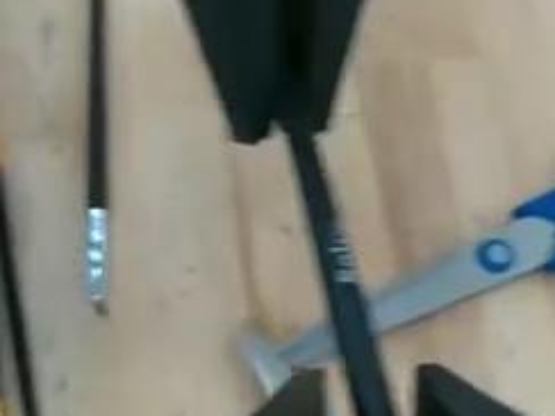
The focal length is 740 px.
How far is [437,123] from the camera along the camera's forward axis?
26.0 centimetres

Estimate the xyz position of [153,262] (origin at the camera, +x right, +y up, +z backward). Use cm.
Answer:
(-3.8, -1.7, -23.0)

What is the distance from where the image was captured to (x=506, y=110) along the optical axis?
10.40 inches

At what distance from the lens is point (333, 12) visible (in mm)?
134

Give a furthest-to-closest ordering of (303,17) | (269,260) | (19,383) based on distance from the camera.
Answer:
(269,260)
(19,383)
(303,17)

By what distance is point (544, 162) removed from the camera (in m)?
0.254

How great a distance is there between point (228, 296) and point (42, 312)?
0.184ft

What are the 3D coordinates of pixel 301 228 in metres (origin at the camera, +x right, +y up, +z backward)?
(0.008, -0.007, -0.238)

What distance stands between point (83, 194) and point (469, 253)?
0.411ft

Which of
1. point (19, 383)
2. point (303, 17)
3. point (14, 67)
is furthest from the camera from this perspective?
point (14, 67)

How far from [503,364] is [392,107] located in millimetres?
97

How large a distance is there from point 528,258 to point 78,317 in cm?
14.0

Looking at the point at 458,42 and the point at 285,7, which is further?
the point at 458,42

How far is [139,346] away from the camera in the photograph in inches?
8.55

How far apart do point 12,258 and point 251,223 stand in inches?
2.94

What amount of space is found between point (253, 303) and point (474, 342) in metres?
0.069

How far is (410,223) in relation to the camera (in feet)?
0.789

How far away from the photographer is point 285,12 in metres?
0.140

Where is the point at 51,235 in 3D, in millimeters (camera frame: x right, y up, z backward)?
(-71, -9, -233)

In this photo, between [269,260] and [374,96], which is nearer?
[269,260]

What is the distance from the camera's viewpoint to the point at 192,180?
9.63 inches

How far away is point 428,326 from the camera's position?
224 mm
